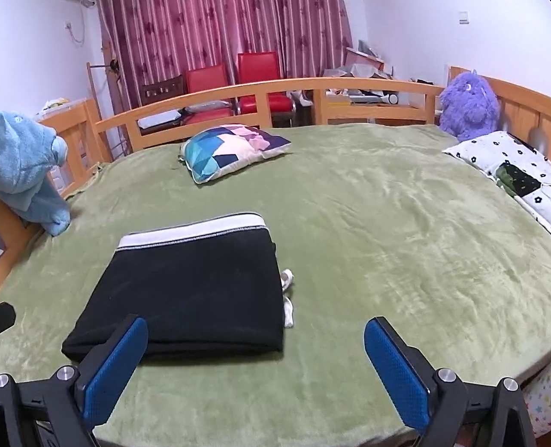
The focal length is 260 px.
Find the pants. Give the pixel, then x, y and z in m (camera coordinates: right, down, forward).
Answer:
(187,295), at (-0.127, 0.103, 0.356)

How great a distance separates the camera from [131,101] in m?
2.167

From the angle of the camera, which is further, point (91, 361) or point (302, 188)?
point (302, 188)

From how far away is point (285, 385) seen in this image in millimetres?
280

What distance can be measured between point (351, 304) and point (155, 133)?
1.204 m

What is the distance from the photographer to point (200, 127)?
1.186 metres

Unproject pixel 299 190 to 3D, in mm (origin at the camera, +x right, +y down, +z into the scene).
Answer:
(65, -91, 711)

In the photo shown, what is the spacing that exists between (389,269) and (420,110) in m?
1.230

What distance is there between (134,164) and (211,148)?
50.4 cm

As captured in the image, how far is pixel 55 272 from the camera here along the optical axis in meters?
0.495

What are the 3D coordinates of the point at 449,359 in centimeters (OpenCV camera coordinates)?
(24.5, 17.8, 26.9)

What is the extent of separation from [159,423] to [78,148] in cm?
126.5

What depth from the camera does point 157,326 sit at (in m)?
0.303

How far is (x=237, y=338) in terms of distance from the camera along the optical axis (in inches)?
11.64

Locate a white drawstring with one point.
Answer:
(288, 315)

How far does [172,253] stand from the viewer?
0.441 meters

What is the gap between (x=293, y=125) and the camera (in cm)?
191.1

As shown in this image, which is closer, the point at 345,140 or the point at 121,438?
the point at 121,438

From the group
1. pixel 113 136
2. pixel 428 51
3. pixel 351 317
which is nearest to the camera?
pixel 351 317
